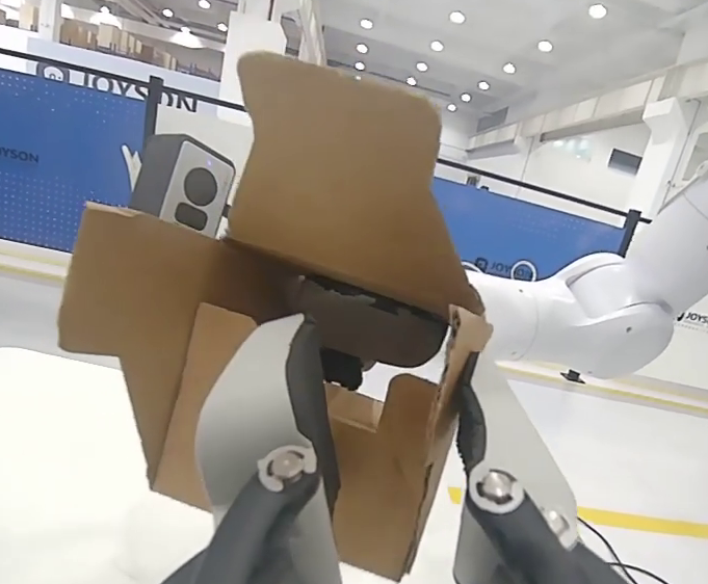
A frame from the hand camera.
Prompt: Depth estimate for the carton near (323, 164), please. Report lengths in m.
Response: It's roughly 0.11 meters from the lens.

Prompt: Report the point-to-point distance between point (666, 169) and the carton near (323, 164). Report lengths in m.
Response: Best guess: 6.12 meters.

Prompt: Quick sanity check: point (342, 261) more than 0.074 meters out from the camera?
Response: yes

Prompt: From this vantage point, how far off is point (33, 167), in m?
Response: Roughly 2.97 meters from the viewpoint.

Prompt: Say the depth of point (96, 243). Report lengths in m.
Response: Close to 0.12 meters.

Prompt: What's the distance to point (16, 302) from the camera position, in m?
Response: Approximately 2.51 meters.

